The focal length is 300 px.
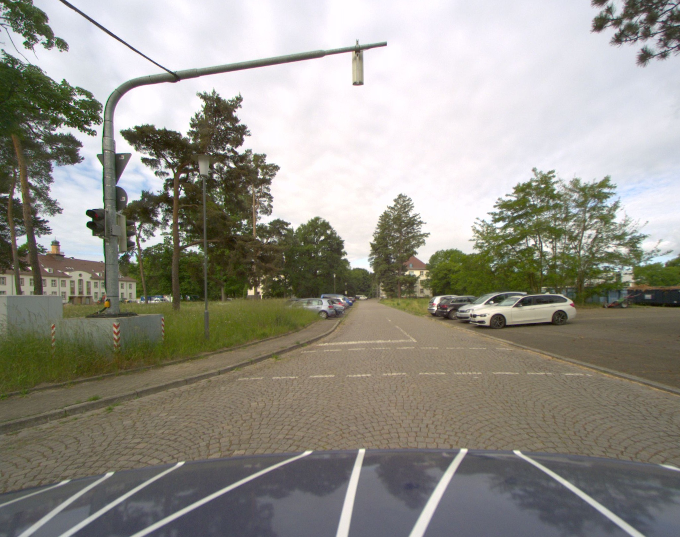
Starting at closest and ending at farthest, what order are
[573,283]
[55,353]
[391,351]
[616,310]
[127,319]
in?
[55,353], [127,319], [391,351], [616,310], [573,283]

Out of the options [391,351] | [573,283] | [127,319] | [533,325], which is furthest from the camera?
[573,283]

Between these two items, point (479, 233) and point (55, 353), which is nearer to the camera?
point (55, 353)

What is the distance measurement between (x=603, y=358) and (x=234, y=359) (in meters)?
9.48

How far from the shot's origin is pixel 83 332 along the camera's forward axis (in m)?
6.19

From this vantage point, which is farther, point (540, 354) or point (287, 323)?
point (287, 323)

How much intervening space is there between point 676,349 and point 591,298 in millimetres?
17664

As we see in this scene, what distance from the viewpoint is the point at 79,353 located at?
19.5ft

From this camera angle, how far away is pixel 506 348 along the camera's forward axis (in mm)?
9240

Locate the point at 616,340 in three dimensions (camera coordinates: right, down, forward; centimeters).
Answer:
(913, 235, 907)

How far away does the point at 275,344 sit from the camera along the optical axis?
1038 cm

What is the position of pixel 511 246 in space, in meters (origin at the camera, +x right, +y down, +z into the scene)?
(12.30, -1.51, 20.89)

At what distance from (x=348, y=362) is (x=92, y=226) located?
253 inches

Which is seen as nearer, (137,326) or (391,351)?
(137,326)

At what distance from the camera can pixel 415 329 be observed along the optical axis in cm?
1422

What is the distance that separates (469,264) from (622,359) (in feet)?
59.1

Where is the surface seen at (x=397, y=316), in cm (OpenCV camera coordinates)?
(470, 387, 2359)

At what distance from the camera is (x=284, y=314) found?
12.8 meters

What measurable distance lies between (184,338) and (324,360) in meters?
3.95

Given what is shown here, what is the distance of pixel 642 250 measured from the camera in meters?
19.0

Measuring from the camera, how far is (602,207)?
21.6 m

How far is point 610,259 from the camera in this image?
753 inches

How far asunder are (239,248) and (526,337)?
16.6 metres
